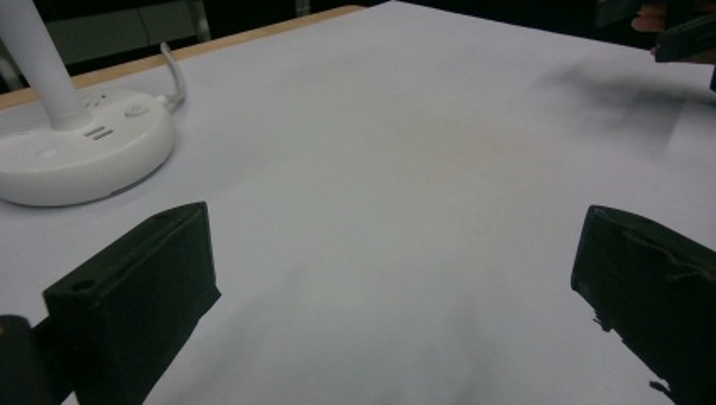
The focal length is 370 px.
Find the depth of the point at 201,343.
Answer: 16.2 cm.
Depth reading at the point at 480,264?
Answer: 20.1 cm.
Which would the camera see as farther away: the point at 161,319 or the point at 416,291?
Answer: The point at 416,291.
Which lies at the greater depth: the point at 493,313 or the point at 294,103?
Answer: The point at 294,103.
how about the point at 509,178, is it farther than 10 cm from the camera
Answer: Yes.
Measure the point at 509,178 to the point at 161,319, straight line.
Answer: 24.5 cm.
